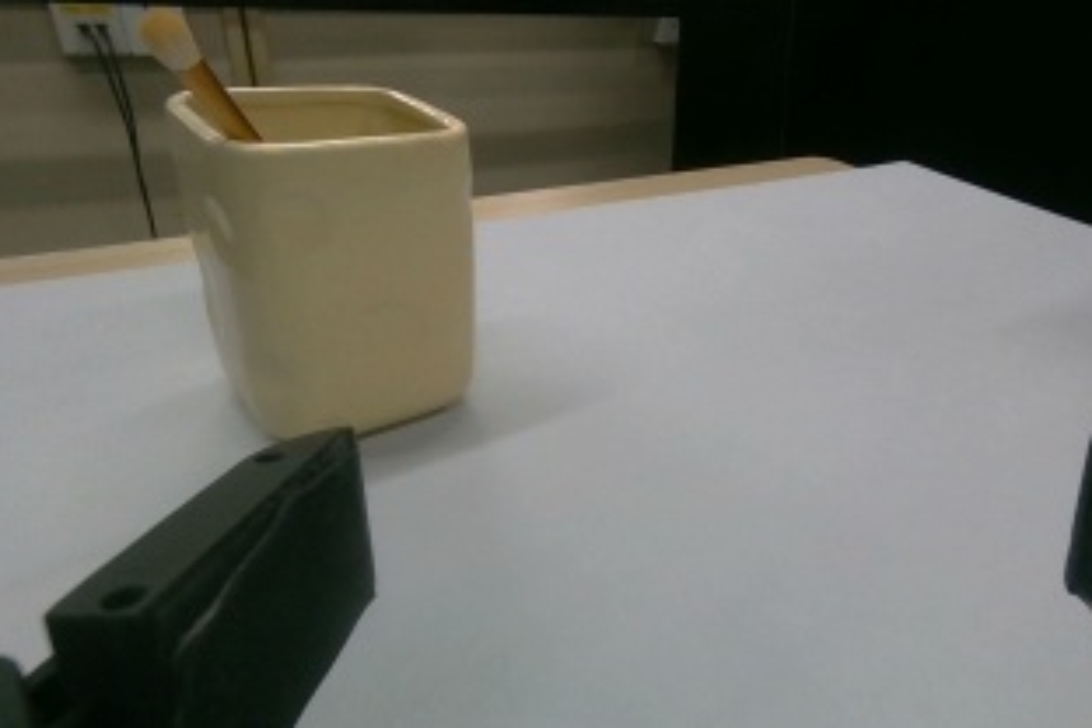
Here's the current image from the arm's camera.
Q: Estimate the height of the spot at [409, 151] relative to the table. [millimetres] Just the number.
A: 106
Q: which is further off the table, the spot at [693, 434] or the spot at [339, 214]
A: spot at [339, 214]
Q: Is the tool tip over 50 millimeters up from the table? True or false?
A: True.
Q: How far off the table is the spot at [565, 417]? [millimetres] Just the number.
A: 0
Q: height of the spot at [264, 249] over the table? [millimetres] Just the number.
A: 81
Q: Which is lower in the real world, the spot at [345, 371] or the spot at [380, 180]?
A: spot at [345, 371]
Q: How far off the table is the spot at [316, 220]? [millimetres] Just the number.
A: 89
